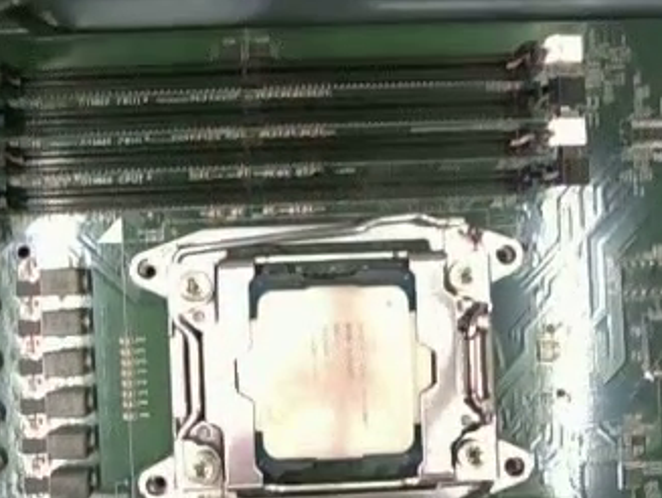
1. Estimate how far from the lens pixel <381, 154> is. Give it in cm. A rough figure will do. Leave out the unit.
21
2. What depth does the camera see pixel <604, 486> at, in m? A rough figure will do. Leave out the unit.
0.21
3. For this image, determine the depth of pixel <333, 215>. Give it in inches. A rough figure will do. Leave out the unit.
8
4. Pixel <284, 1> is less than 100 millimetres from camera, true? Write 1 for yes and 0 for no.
0
